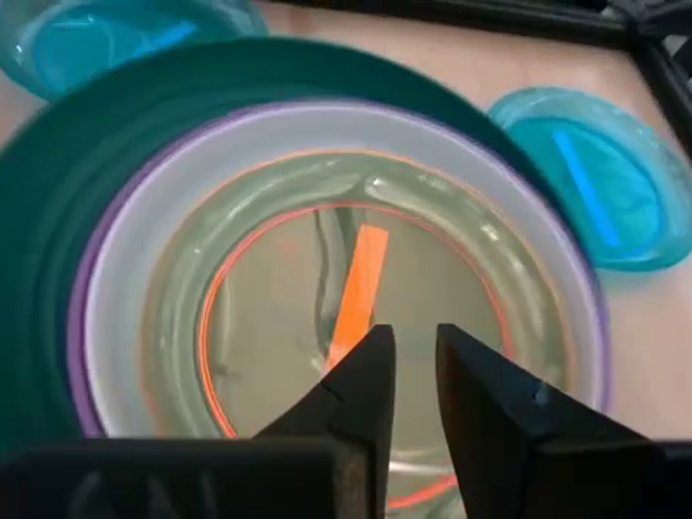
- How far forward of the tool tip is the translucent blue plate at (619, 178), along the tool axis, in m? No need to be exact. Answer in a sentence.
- For the fingertips to be even with the translucent blue plate at (619, 178), the arm must advance 0.23 meters.
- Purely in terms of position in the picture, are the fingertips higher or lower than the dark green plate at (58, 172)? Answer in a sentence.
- The fingertips are lower in the picture.
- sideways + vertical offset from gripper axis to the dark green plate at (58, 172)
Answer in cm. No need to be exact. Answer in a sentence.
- To line the gripper up with the dark green plate at (58, 172) in its own frame, it should move 13 centimeters to the left and 3 centimeters up.
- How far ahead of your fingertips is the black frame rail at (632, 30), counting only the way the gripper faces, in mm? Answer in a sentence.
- The along-axis distance from the fingertips to the black frame rail at (632, 30) works out to 357 millimeters.
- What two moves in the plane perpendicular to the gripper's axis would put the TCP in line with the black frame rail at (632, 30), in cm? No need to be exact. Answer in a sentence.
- To line the gripper up with the black frame rail at (632, 30) in its own frame, it should move 22 centimeters to the right and 10 centimeters up.
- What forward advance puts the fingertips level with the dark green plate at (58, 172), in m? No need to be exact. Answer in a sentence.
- The approach-axis offset between the TCP and the dark green plate at (58, 172) is 0.08 meters.
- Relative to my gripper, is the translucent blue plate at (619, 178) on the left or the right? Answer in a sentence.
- To grasp the translucent blue plate at (619, 178), the jaws have to slide right.
